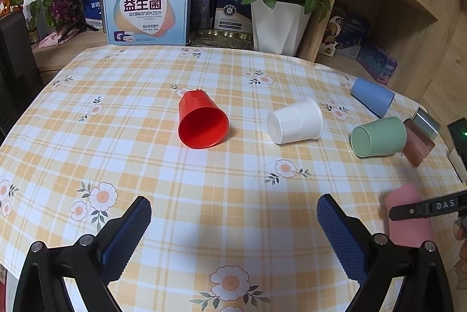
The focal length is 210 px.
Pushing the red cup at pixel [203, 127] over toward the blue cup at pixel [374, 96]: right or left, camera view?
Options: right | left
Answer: right
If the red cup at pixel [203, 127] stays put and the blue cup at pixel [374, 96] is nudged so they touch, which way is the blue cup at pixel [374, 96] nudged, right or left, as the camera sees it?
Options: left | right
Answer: left
